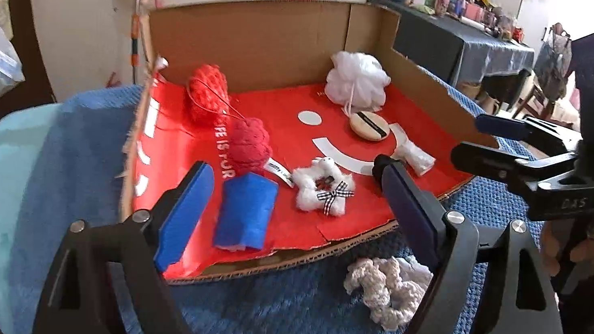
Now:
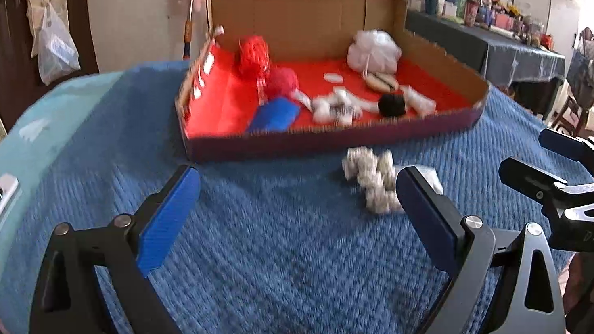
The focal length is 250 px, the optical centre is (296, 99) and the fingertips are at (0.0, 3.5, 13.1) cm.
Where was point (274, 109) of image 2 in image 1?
[247, 200]
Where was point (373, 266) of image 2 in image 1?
out of view
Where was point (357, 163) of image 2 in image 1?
[362, 282]
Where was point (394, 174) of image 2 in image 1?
[400, 282]
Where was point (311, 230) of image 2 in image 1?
out of view
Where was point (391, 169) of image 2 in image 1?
[398, 279]
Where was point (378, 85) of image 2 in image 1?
[366, 132]
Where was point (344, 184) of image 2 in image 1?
[344, 296]
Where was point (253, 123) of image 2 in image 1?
[222, 221]
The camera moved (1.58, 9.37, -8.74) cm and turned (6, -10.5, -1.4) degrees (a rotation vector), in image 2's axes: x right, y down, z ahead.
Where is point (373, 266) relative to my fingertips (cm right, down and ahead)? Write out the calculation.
Match in image 1: out of view, so can't triangulate
Depth by eye ≈ 13.7 cm
Right of the camera ≈ 5.3 cm
Down from the camera ≈ 11.5 cm
From the fingertips = (right, down, depth) - fingertips = (5.3, 11.5, 13.7) - (0.0, 3.5, 13.1) = (5.3, 8.0, 0.6) cm
Between the fingers? no
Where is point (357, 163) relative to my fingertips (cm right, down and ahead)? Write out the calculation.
Match in image 1: (362, 282)
Lens distortion: too large to triangulate
Depth by eye ≈ 20.3 cm
Right of the camera ≈ 5.2 cm
Down from the camera ≈ 5.5 cm
From the fingertips = (right, down, depth) - fingertips = (5.2, 5.5, 20.3) - (0.0, 3.5, 13.1) = (5.2, 2.0, 7.2) cm
Between the fingers? no
